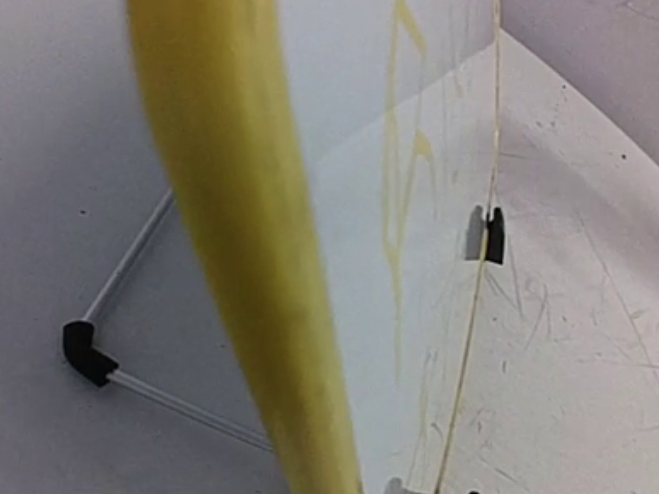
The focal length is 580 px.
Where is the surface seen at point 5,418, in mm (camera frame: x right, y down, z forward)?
(-107, 57, 166)

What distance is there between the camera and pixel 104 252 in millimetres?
222

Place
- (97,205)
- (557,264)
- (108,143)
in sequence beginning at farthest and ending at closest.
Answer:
(557,264) > (108,143) > (97,205)

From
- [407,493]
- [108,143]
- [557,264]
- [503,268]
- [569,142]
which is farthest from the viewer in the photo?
[569,142]

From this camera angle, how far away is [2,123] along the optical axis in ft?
0.774

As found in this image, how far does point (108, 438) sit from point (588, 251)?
34.2 cm

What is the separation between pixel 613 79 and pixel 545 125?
18.9 cm

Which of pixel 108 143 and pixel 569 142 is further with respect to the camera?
pixel 569 142

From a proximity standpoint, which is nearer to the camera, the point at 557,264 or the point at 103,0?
the point at 103,0

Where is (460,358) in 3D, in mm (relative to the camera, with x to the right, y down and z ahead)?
(65, 54, 278)

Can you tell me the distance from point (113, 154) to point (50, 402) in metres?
0.124

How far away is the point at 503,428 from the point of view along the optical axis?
259 mm

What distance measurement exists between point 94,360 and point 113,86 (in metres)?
0.158

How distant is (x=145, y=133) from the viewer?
0.271 meters

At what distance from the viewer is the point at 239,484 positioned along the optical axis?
0.191m

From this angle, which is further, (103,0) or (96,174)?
(103,0)

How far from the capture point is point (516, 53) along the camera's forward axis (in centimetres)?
57.1

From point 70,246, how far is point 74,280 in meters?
0.016

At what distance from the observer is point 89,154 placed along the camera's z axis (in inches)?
9.77

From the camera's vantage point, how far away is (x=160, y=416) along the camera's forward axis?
0.633ft

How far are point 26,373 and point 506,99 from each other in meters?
0.433

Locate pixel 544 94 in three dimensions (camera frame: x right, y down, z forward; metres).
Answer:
(0.212, -0.149, 0.532)

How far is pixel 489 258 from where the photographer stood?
1.079ft
